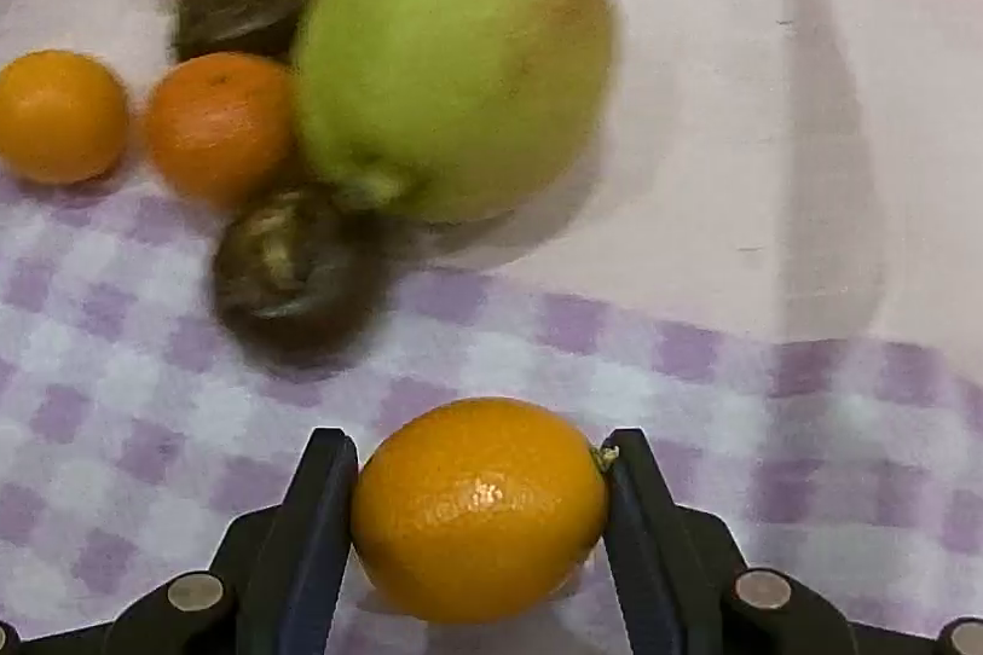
Prompt: Would you mind estimating how wide the small orange at (483, 499) is in m? Number only.
Response: 0.04

Prompt: How wide does the dark wrinkled fruit at (301, 265) measure in m? Number only.
Response: 0.03

Prompt: Between the small orange at (483, 499) and the green pear-like fruit at (456, 41), which is further from where the shot was taken?
Response: green pear-like fruit

